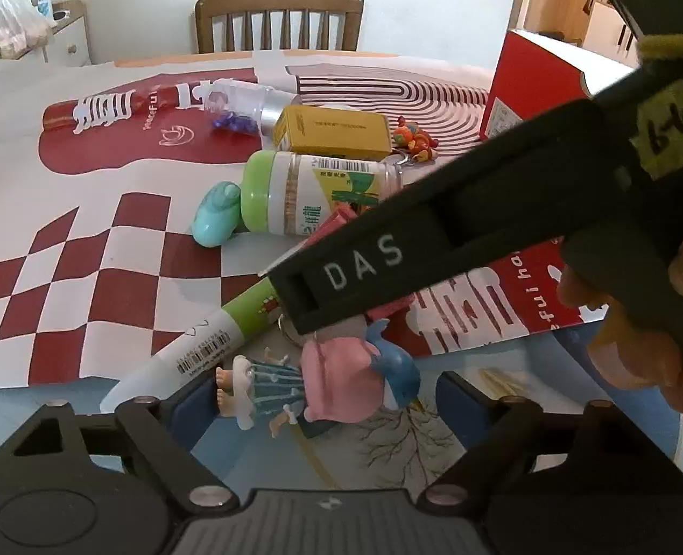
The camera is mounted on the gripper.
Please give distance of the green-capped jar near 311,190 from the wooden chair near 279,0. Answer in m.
0.977 meters
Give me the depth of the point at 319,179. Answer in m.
0.195 meters
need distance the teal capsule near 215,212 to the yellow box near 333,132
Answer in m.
0.092 meters
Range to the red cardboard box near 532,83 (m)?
0.255 meters
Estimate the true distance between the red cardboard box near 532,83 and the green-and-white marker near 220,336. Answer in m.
0.277 meters
